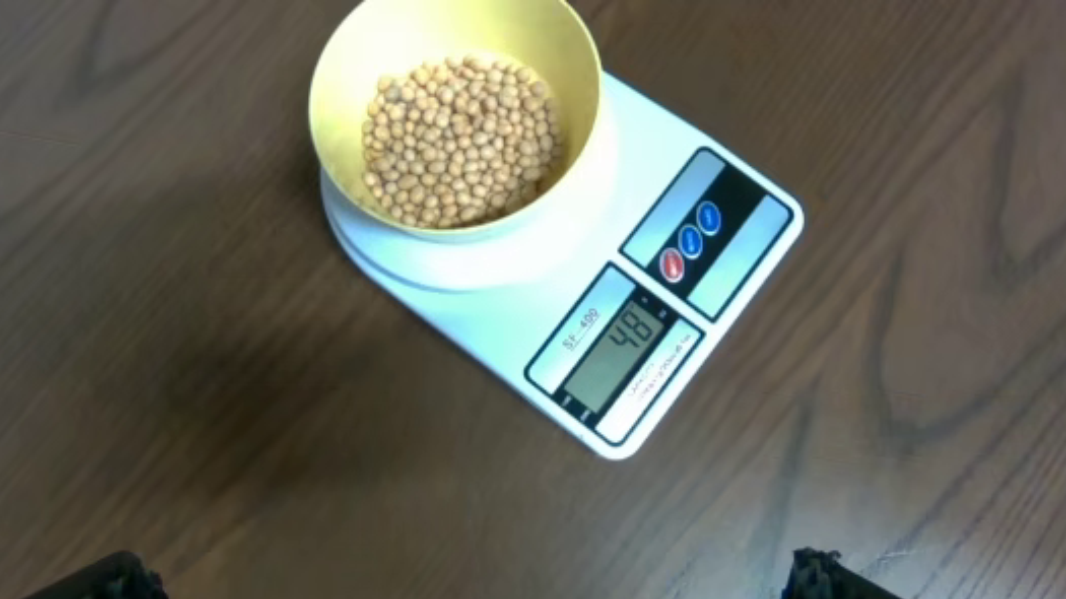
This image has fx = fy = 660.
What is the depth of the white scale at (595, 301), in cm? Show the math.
Real size ≈ 14.9 cm
Edge pixels: (457, 342), (642, 98)
Size in the image = √((642 - 457)² + (342 - 98)²) = 306 px
Distance from the camera = focal length · real size / size in the image = 660 · 14.9 / 306 = 32.1 cm
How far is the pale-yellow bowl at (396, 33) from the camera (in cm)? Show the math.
Real size ≈ 11.7 cm
Edge pixels: (311, 120), (595, 120)
Size in the image = 595 - 311 = 284 px
Distance from the camera = focal length · real size / size in the image = 660 · 11.7 / 284 = 27.2 cm
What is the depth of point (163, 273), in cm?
35.4
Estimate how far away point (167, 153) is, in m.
0.370
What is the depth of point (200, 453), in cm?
33.0
